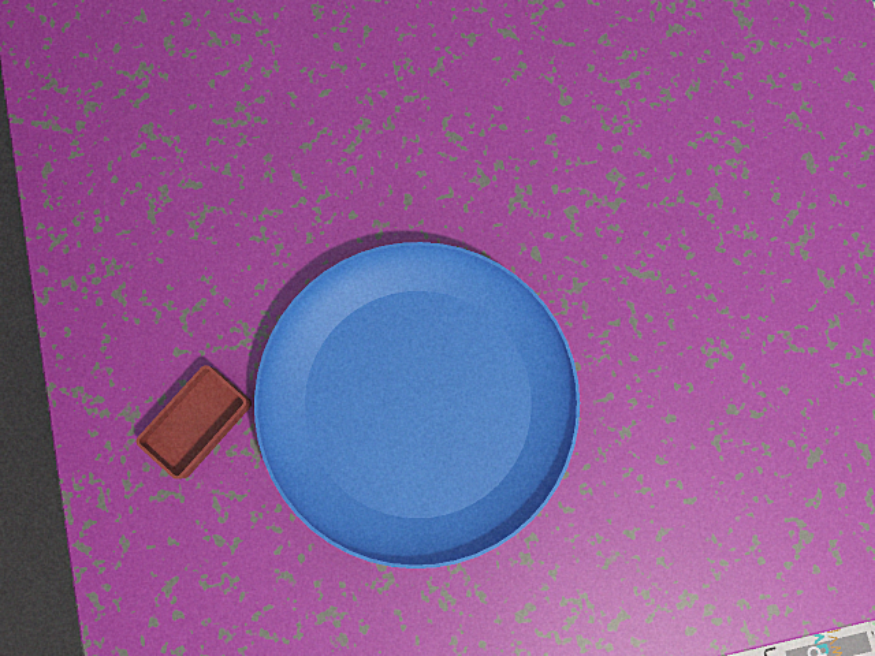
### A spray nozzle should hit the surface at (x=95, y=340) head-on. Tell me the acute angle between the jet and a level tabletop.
90°

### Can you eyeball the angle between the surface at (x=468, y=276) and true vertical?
60°

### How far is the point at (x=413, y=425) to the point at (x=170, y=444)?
6 inches

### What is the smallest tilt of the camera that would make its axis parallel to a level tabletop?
81°

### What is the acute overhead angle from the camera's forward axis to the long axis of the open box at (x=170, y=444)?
41°

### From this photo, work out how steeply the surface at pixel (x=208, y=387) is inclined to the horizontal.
1°

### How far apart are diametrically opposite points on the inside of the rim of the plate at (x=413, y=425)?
8 inches

